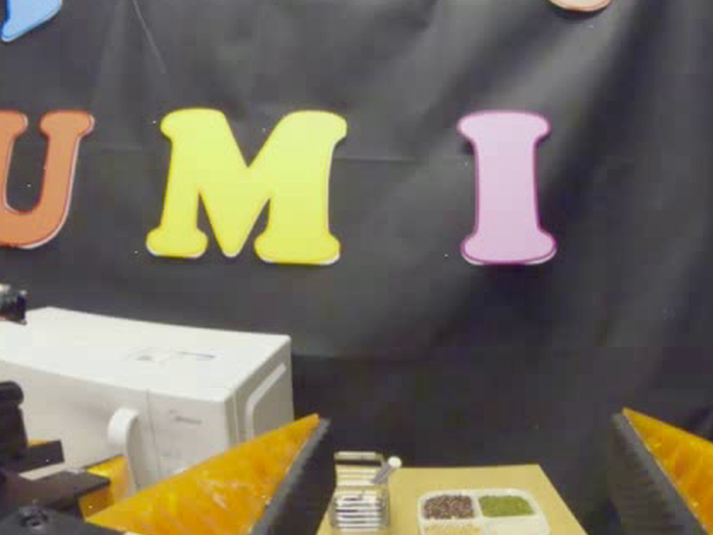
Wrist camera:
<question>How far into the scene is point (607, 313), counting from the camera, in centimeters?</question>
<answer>90.6 centimeters</answer>
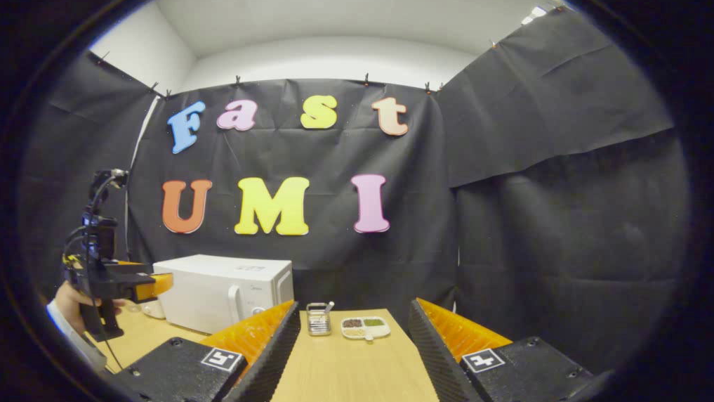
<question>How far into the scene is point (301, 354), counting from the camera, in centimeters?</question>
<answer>45.4 centimeters</answer>
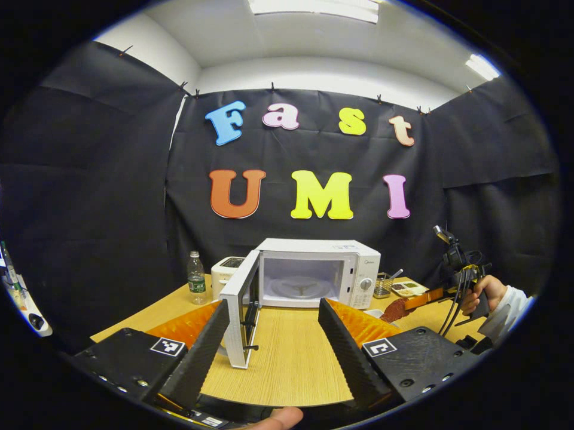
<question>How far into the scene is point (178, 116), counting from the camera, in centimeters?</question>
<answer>91.3 centimeters</answer>
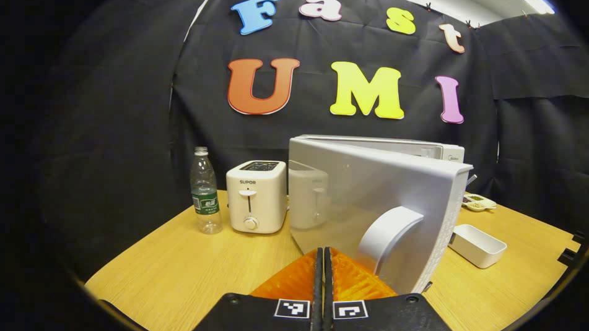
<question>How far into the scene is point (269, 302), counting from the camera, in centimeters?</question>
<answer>6.8 centimeters</answer>
